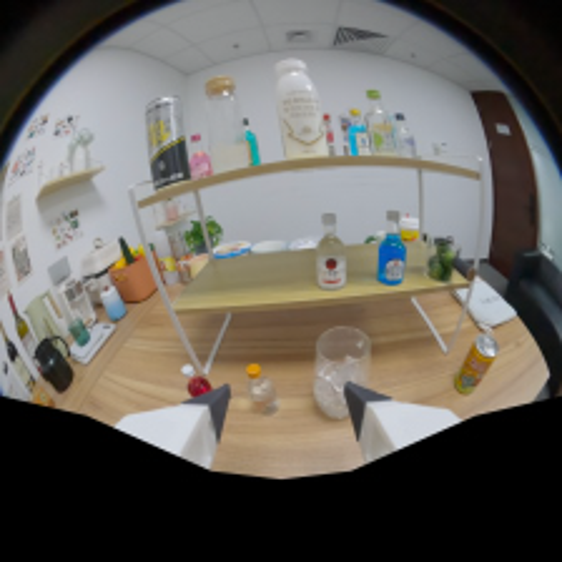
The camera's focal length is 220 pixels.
Prompt: I'd like the distance from the camera to pixel (114, 224). Answer in centimetres. Format: JSON
Response: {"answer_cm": 90.7}

Prompt: If you stretched a string from pixel (457, 274) straight to pixel (342, 219), how long would it be (centimetres)? Format: JSON
Response: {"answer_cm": 184.4}

Prompt: Find which of pixel (252, 395) and pixel (357, 427) lies farther from the camera. Format: JSON
Response: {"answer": "pixel (252, 395)"}

Prompt: How far back from the lens is pixel (395, 151) (centimetres)? Format: JSON
Response: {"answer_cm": 19.2}

Prompt: From where this photo was taken, how far away is pixel (342, 219) (centimetres)? Format: JSON
Response: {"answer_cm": 198.8}

Prompt: What is the distance between the camera and pixel (457, 274) (centimetres)? Format: JSON
Response: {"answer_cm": 26.7}

